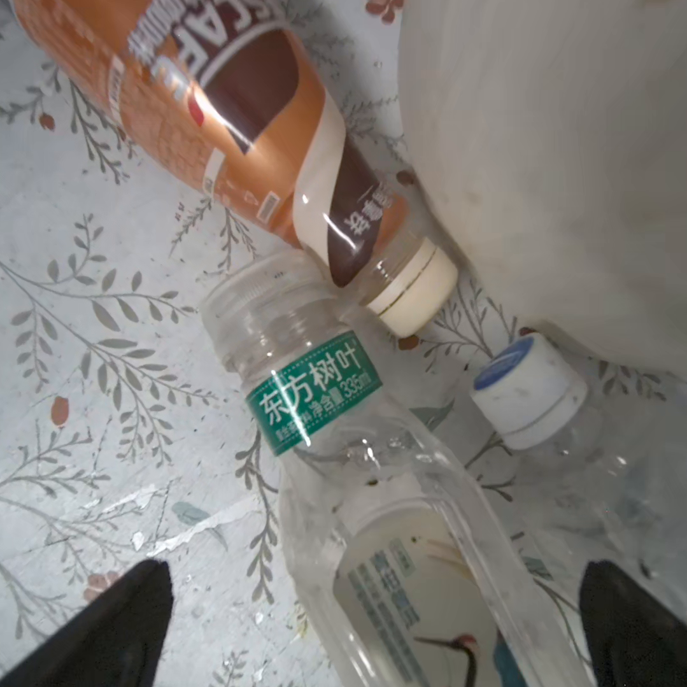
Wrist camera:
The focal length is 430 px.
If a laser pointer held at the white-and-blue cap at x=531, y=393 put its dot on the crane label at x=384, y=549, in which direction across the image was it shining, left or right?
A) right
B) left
B
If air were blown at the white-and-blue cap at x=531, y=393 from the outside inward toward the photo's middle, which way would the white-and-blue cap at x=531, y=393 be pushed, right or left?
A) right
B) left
B
